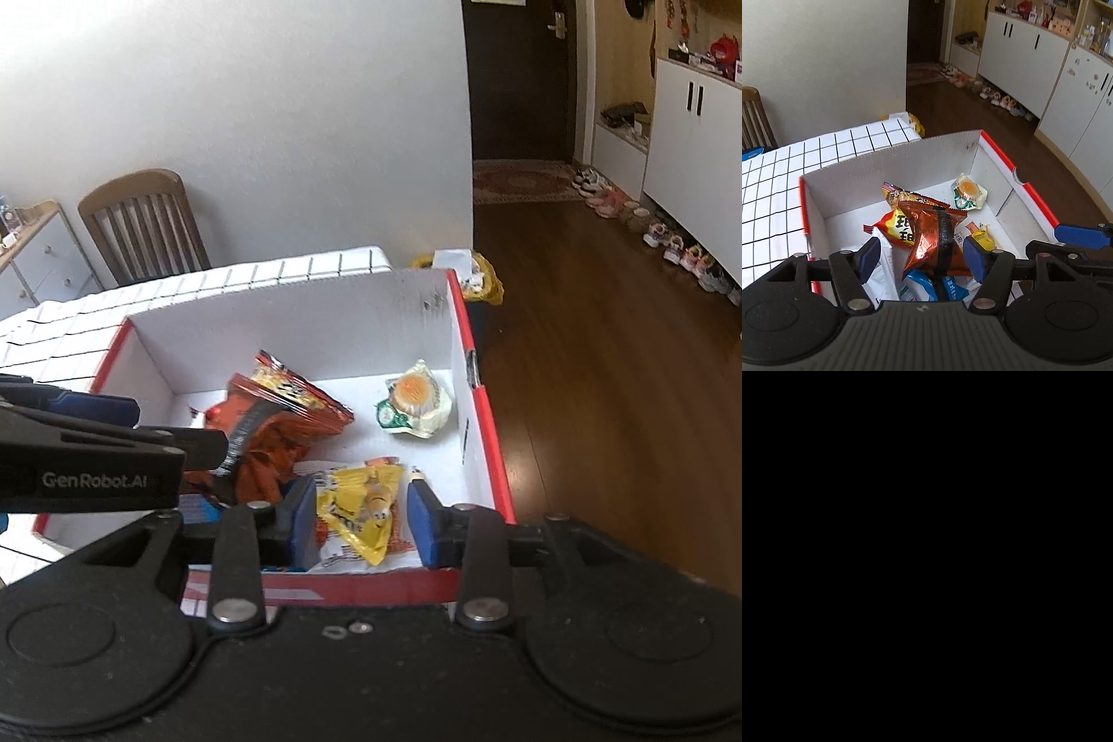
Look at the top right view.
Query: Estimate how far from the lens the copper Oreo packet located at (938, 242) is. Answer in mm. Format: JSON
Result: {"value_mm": 205}
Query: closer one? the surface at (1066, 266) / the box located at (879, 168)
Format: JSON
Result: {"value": "surface at (1066, 266)"}
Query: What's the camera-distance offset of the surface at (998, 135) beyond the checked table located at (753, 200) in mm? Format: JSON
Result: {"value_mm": 1416}
